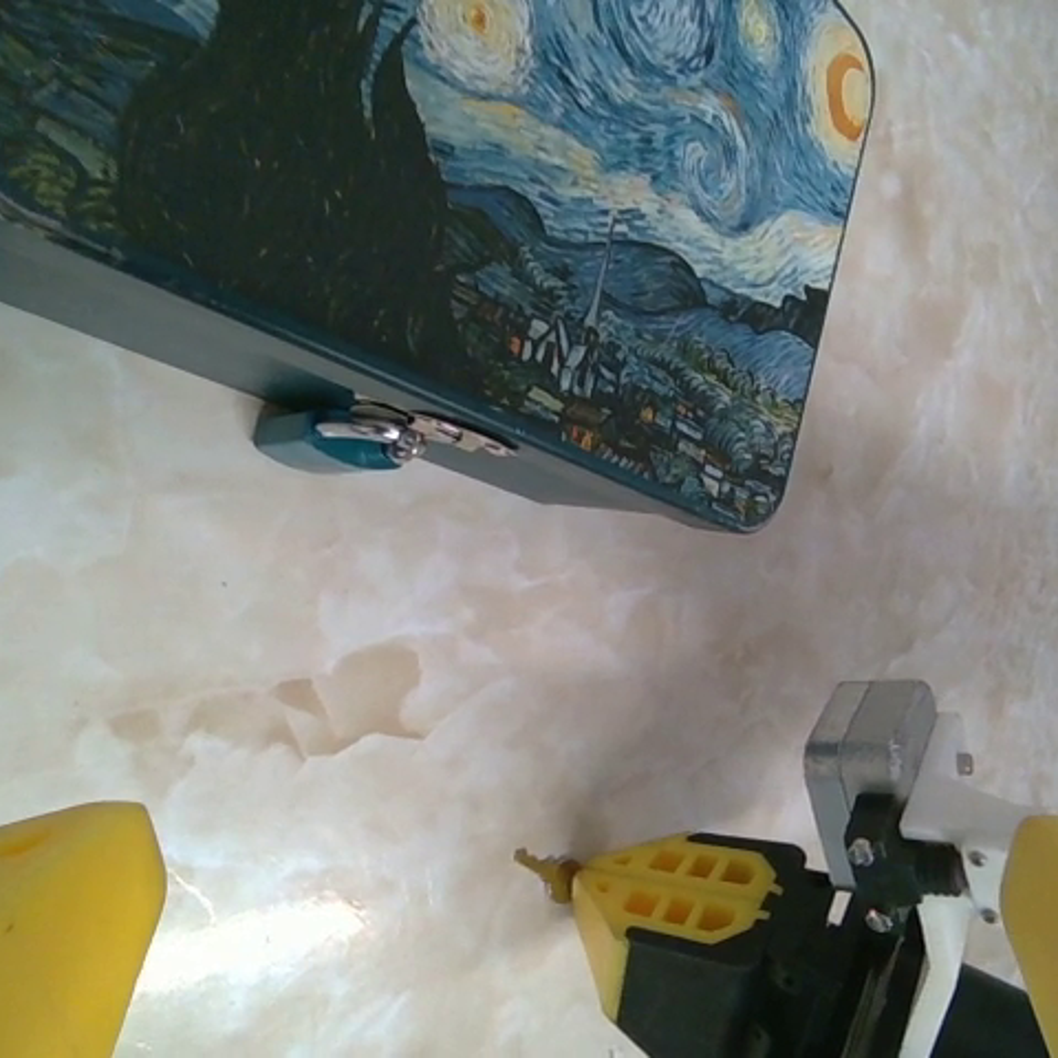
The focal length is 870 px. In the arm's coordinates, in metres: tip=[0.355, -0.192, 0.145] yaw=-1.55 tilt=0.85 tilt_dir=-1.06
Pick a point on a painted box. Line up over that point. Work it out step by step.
Painted box: at (538, 221)
Where the gripper would land: (156, 653)
Offset right in the picture: about 0.040 m
Offset up in the picture: about 0.083 m
Picture right, in the arm's axes = (cos(yaw), sin(yaw)) = (cos(-1.55), sin(-1.55)) = (0.021, -1.000)
Picture up, in the arm's axes = (-sin(yaw), cos(yaw)) = (1.000, 0.021)
Move = offset right * picture right + offset up * picture up = 0.040 * (0.021, -1.000) + 0.083 * (1.000, 0.021) = (0.084, -0.038) m
New position = tip + move = (0.355, -0.192) + (0.084, -0.038) = (0.439, -0.230) m
Length of the move = sqrt(0.084^2 + (-0.038)^2) = 0.092 m
Already lined up (within 0.02 m)? 0.092 >= 0.02, so no
